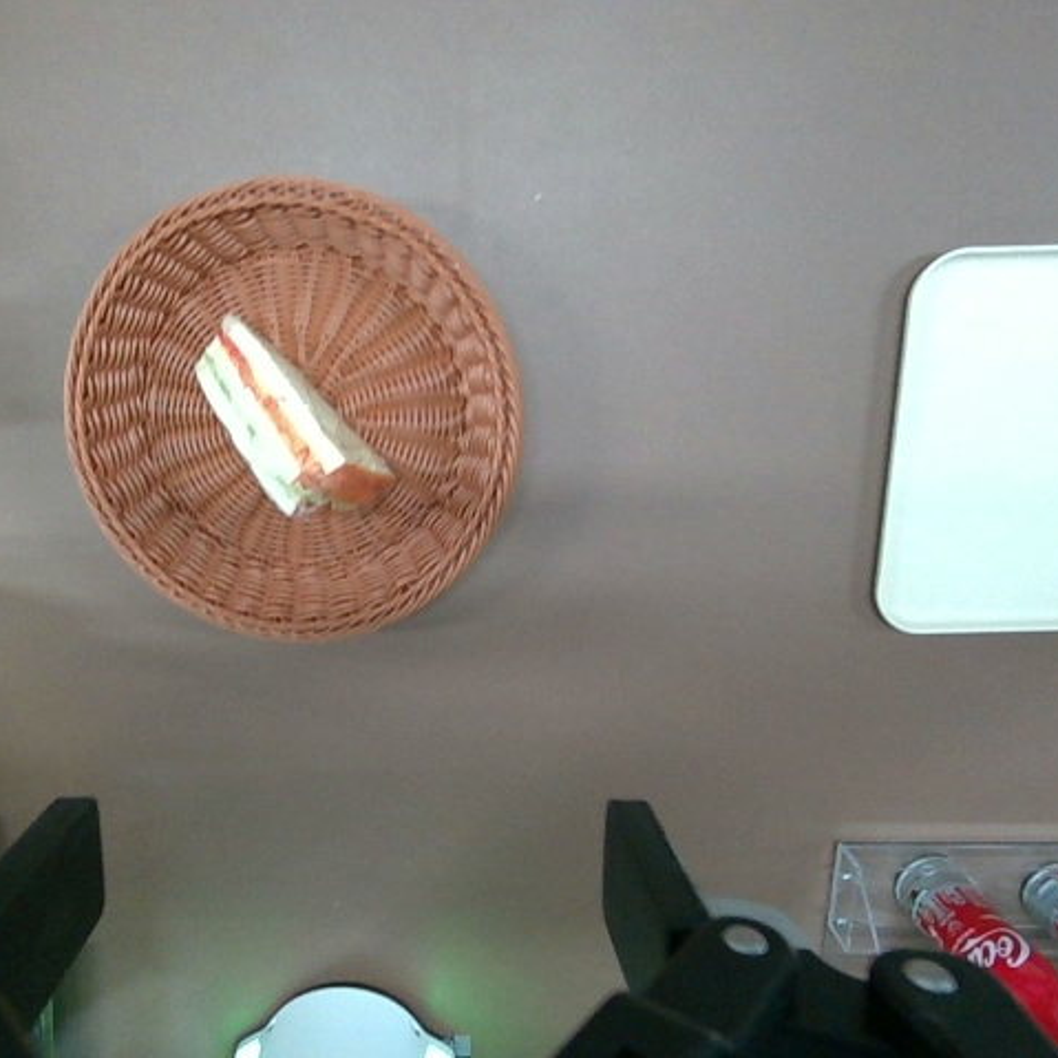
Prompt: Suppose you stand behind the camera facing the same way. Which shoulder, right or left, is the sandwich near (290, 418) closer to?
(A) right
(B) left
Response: B

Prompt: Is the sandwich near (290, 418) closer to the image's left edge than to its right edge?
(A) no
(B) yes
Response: B

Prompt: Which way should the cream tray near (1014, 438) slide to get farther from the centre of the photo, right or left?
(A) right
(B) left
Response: A

